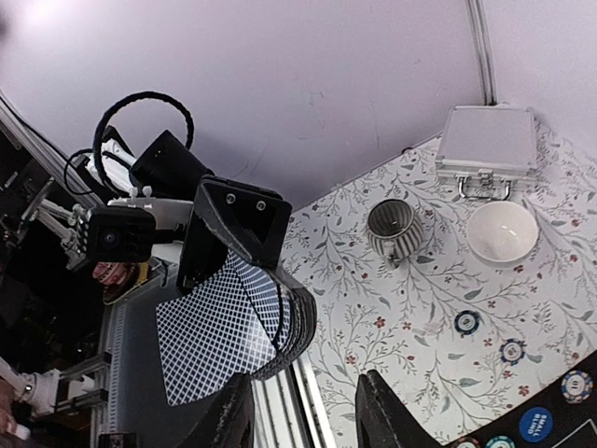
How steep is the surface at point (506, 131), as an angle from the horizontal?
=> 0°.
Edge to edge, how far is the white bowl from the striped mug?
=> 7.9 centimetres.
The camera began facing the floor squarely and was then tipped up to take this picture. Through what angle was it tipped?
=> 49°.
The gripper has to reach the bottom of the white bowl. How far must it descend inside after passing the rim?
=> 5.2 centimetres.
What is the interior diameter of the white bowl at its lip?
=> 10.6 centimetres.
